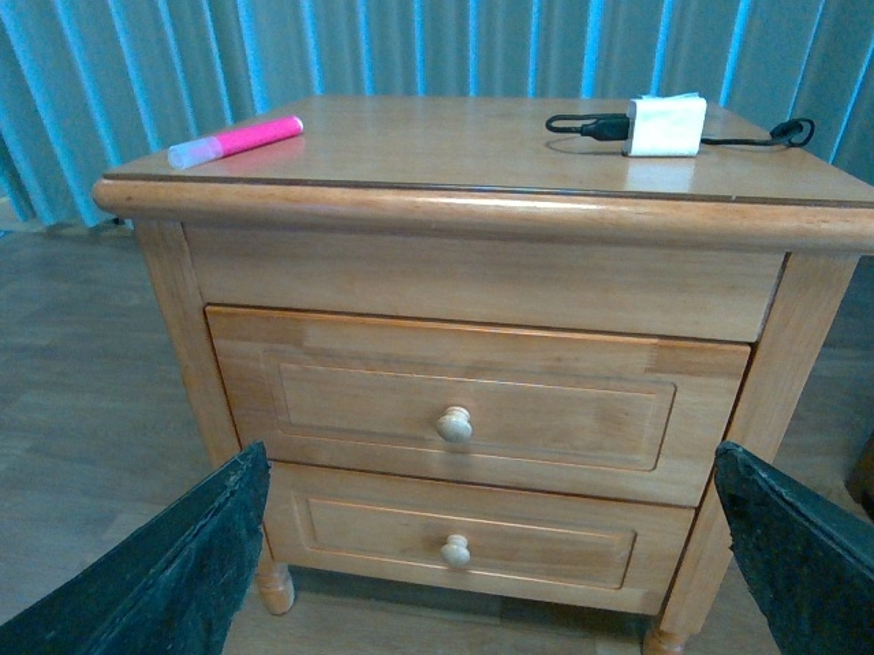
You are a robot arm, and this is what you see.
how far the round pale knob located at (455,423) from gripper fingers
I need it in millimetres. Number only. 293
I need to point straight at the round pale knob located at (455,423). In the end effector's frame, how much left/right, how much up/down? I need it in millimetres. right: 4 / down: 181
